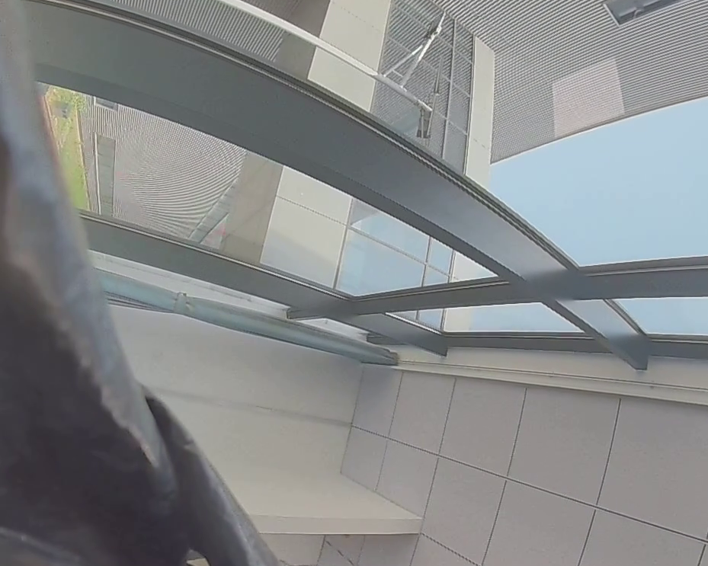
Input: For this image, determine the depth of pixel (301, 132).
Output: roughly 80.6 cm
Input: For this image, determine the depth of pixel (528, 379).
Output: roughly 231.9 cm
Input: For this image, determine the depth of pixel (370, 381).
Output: roughly 354.1 cm
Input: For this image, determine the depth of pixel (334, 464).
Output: roughly 338.0 cm
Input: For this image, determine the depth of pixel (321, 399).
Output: roughly 336.9 cm
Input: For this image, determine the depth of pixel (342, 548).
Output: roughly 300.6 cm
